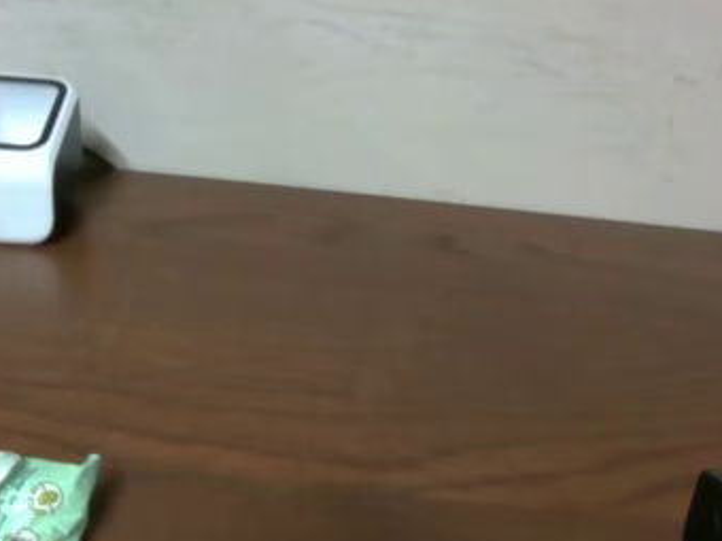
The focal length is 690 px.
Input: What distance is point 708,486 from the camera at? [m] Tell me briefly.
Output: The camera's distance to point 708,486 comes out to 0.09 m.
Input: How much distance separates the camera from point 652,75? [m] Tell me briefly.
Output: The distance from the camera to point 652,75 is 0.57 m.
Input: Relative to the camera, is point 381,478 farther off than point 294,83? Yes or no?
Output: no
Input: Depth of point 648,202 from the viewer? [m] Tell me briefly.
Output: Along the camera's viewing axis, point 648,202 is 0.62 m out.
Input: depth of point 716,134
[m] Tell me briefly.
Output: Point 716,134 is at a depth of 0.59 m.
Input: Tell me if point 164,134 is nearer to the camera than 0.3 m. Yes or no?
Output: no
